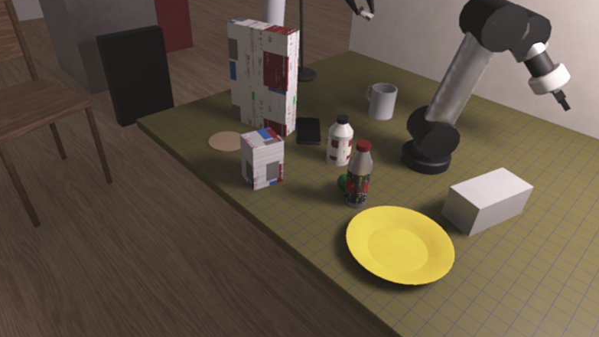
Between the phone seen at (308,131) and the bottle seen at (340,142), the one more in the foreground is the bottle.
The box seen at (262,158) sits 90 cm from the camera.
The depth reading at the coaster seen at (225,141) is 111 cm.
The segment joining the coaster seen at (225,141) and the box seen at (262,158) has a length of 25 cm.
